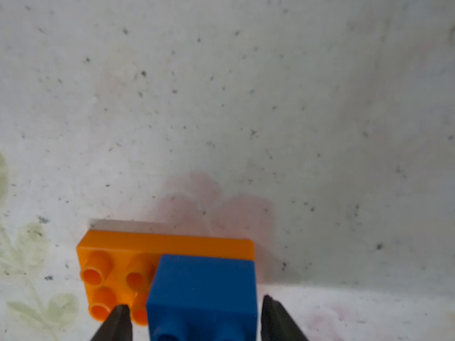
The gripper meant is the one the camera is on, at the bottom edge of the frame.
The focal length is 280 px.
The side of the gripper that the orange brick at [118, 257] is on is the left.
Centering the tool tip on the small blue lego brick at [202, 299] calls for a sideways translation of 0.2 centimetres to the right.
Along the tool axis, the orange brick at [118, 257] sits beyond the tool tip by 1.3 centimetres.
